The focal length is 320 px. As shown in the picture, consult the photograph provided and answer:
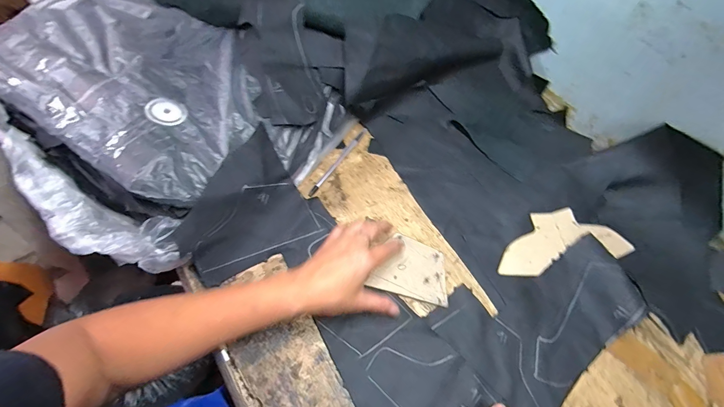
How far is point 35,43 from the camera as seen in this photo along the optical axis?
1.244ft

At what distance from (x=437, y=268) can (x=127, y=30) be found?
19.26 inches

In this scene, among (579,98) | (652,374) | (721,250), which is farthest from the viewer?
(579,98)

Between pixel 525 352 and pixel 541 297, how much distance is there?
73 mm

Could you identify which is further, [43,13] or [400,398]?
[43,13]

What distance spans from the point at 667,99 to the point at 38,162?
82.0cm

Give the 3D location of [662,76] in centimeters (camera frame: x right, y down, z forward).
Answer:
(40.2, -17.0, 42.9)

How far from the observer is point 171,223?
0.341 metres

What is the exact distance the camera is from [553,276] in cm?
41.6

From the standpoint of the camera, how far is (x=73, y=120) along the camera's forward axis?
343 mm

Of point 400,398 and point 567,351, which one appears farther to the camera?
point 567,351

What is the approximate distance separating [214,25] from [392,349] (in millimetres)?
465

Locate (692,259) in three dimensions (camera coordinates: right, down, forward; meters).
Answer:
(0.449, 0.076, 0.435)

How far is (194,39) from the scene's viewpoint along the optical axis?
0.415m

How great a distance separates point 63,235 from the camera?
36.0cm

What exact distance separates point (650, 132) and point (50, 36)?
792mm

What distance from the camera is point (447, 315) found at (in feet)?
1.260

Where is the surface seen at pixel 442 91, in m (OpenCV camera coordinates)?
(0.130, -0.181, 0.518)

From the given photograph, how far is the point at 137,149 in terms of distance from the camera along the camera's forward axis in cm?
33.1

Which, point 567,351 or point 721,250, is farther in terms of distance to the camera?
point 721,250

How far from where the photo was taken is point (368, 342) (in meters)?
0.360

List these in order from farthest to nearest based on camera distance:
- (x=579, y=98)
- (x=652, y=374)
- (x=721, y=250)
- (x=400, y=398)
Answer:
(x=579, y=98) > (x=721, y=250) > (x=652, y=374) > (x=400, y=398)

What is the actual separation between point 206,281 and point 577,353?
1.448ft
